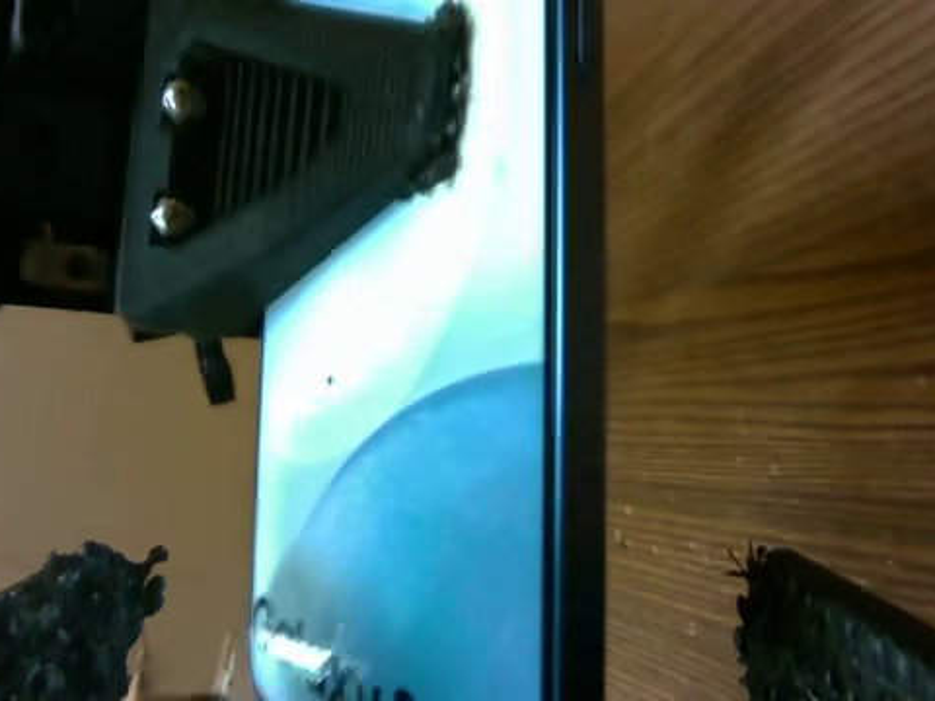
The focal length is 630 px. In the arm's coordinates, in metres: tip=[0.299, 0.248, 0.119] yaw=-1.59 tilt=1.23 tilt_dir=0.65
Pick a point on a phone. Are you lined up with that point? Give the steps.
Phone: at (427, 561)
Where the gripper would land, going straight down: (449, 579)
Gap right in the picture ≈ 0.017 m, after correcting for the viewing angle (in raw pixels, the point is left of the landing spot)
Gap up in the picture ≈ 0.001 m
Picture right, in the arm's axes = (cos(yaw), sin(yaw)) = (cos(-1.59), sin(-1.59)) = (-0.019, -1.000)
Picture up, in the arm's axes = (-sin(yaw), cos(yaw)) = (1.000, -0.019)
Move = gap right × picture right + gap up × picture up = 0.017 × (-0.019, -1.000) + 0.001 × (1.000, -0.019) = (0.001, -0.017) m
Goal = tip + move = (0.299, 0.248) + (0.001, -0.017) = (0.300, 0.231) m
Distance to move = √(0.001² + (-0.017)²) = 0.017 m
Lined up (within 0.02 m)? 0.017 < 0.02, so yes
